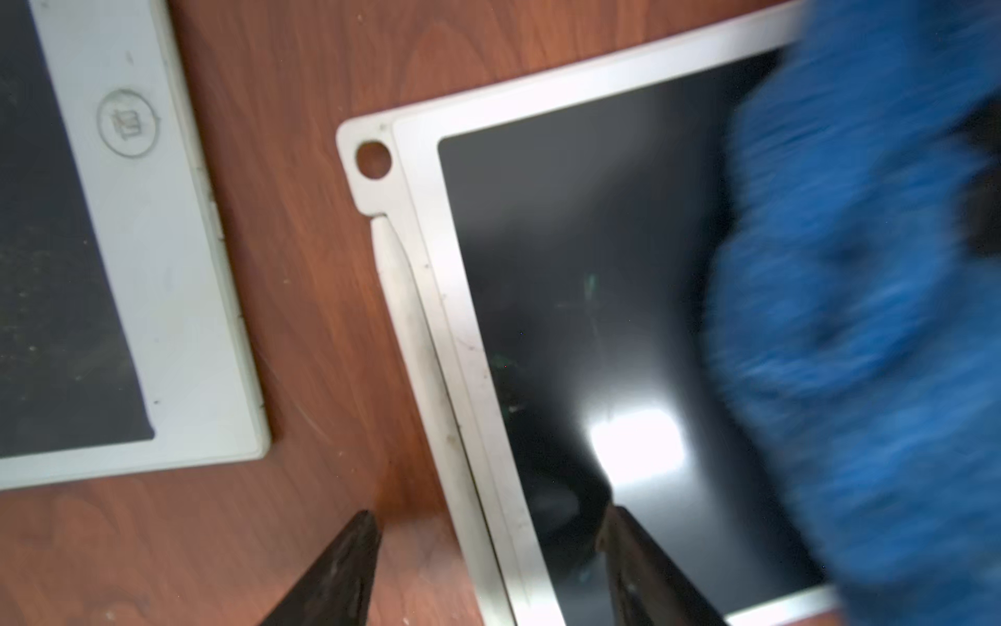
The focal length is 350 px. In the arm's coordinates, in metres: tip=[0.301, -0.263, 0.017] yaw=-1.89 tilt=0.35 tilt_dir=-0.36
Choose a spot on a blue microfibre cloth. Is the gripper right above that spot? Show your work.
Blue microfibre cloth: at (853, 337)
Where the gripper would land: (492, 513)
Error right in the picture ~ 0.069 m
Error up in the picture ~ 0.050 m
Picture right, in the arm's axes = (cos(yaw), sin(yaw)) = (cos(-1.89), sin(-1.89)) = (-0.314, -0.949)
Picture up, in the arm's axes = (-sin(yaw), cos(yaw)) = (0.949, -0.314)
Move = error right * picture right + error up * picture up = 0.069 * (-0.314, -0.949) + 0.050 * (0.949, -0.314) = (0.026, -0.081) m
Target = tip + move = (0.301, -0.263) + (0.026, -0.081) = (0.327, -0.344) m
Distance to move = sqrt(0.026**2 + (-0.081)**2) = 0.085 m
Lined up (within 0.02 m)? 0.085 >= 0.02, so no
